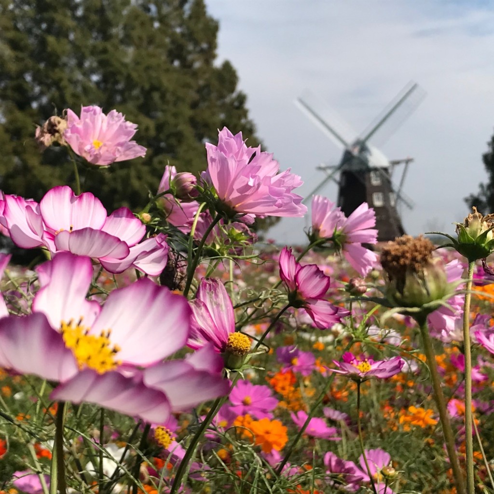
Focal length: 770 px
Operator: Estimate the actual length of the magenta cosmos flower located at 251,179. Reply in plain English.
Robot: In real life, the magenta cosmos flower located at 251,179 is about 7.0 centimeters long.
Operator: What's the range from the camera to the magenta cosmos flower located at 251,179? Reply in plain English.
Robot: The estimated depth of the magenta cosmos flower located at 251,179 from the camera is 45.4 centimeters.
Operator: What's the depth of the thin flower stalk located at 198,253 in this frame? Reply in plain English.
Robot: From the viewpoint of this photo, the thin flower stalk located at 198,253 is 46.8 centimeters away.
